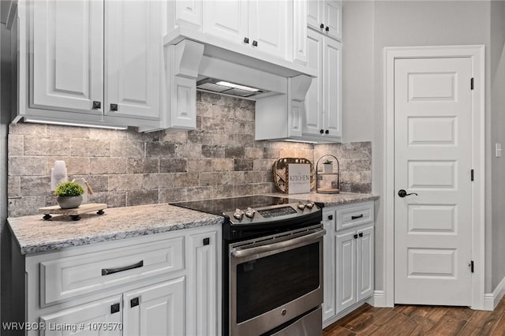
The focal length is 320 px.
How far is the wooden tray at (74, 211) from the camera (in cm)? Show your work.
Opposite edges: (39, 212), (107, 207)
Real span ≈ 34.6 cm
Span in pixels = sqrt((107 - 39)^2 + (212 - 207)^2) = 68 px
Distance from the camera = focal length * real span / span in pixels = 320 * 34.6 / 68 = 162.8 cm
